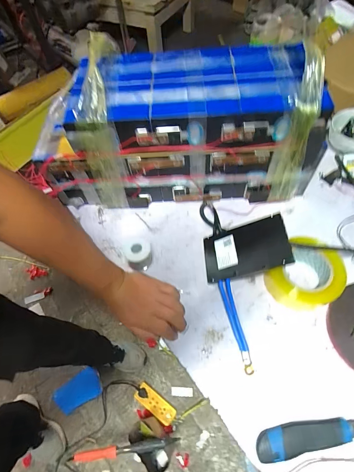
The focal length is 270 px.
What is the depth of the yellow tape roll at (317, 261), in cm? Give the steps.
Opposite edges: (320, 242), (276, 301)
Real size ≈ 13.5 cm
Size in the image = √((320 − 276)² + (301 − 242)²) = 74 px
Distance = focal length × real size / size in the image = 270 × 13.5 / 74 = 49.3 cm
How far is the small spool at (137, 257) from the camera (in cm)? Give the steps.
Opposite edges: (140, 239), (140, 271)
Real size ≈ 6.6 cm
Size in the image = 271 − 239 = 32 px
Distance = focal length × real size / size in the image = 270 × 6.6 / 32 = 55.7 cm
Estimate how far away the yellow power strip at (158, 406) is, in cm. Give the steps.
Opposite edges: (137, 390), (174, 421)
Real size ≈ 18.9 cm
Size in the image = √((174 − 137)² + (421 − 390)²) = 48 px
Distance = focal length × real size / size in the image = 270 × 18.9 / 48 = 106.3 cm
